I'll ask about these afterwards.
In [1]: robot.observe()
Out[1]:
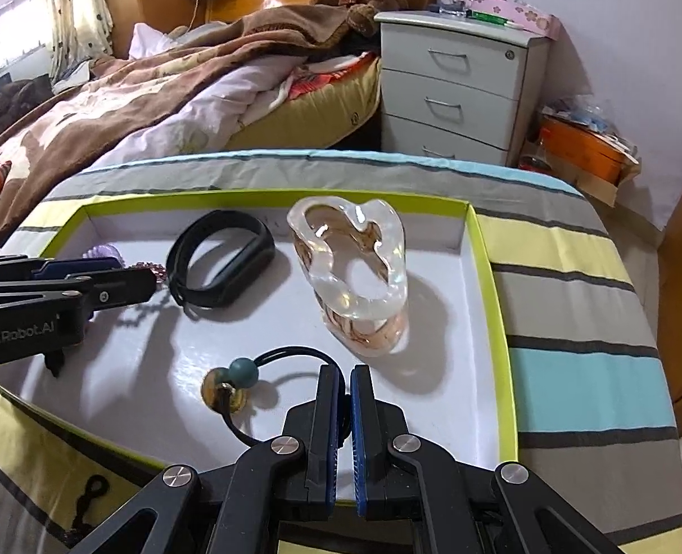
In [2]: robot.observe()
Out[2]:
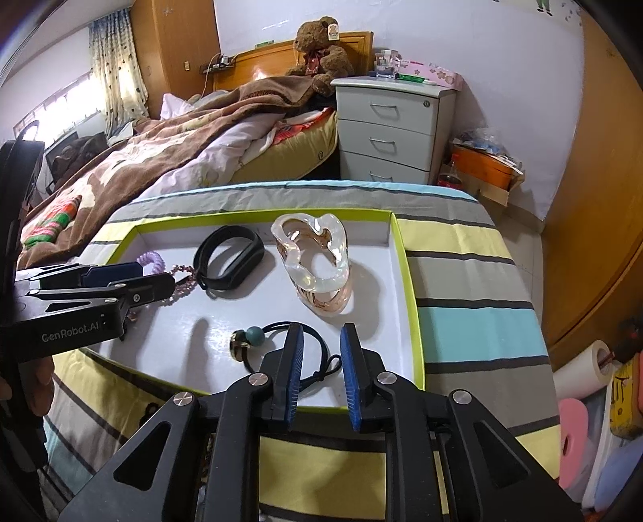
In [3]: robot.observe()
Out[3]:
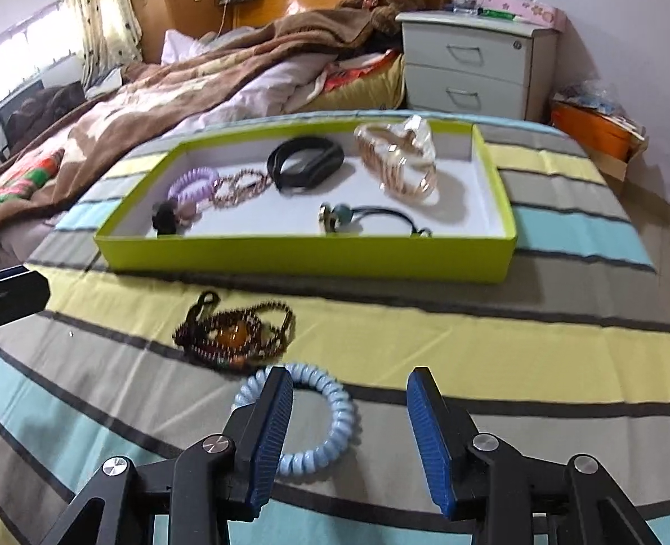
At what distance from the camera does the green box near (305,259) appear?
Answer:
Looks like 18.5 centimeters.
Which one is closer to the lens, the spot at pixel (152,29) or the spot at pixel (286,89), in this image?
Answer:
The spot at pixel (286,89), by the look of it.
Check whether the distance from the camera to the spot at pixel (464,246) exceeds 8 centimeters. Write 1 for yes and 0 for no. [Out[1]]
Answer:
1
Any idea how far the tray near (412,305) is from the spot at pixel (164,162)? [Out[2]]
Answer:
About 83.5 centimeters, straight-line.
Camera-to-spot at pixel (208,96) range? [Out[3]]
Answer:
Roughly 78.8 centimeters from the viewpoint.
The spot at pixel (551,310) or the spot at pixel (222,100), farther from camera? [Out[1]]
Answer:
the spot at pixel (222,100)
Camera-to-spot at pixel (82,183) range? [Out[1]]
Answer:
Its depth is about 30.9 centimeters.
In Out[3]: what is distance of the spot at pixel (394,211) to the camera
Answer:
About 22.3 centimeters from the camera.
